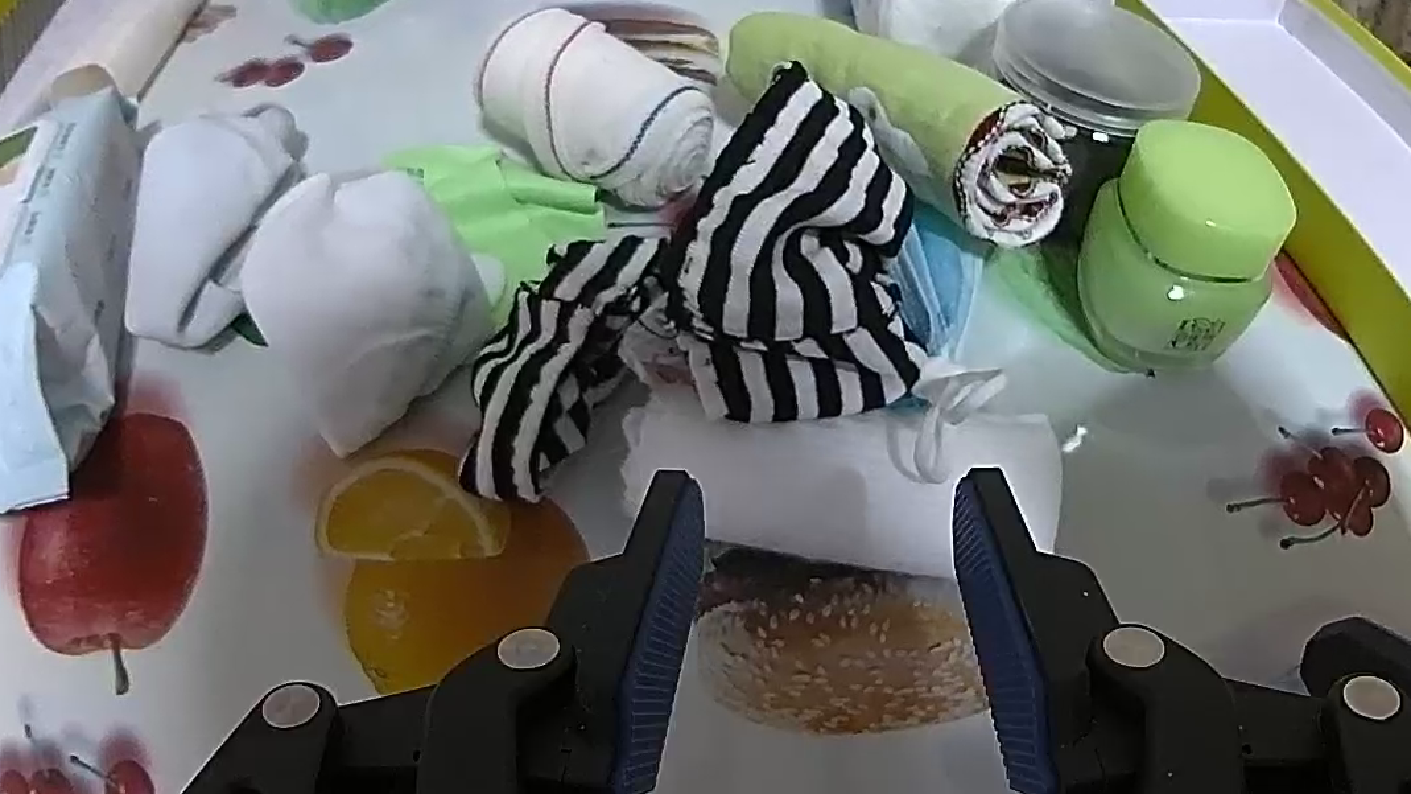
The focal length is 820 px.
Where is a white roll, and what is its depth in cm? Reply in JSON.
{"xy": [601, 114], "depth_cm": 23.2}
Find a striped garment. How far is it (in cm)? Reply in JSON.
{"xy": [776, 299], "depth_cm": 15.4}
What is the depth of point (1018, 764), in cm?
7.7
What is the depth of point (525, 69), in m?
0.24
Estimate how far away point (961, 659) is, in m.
0.17
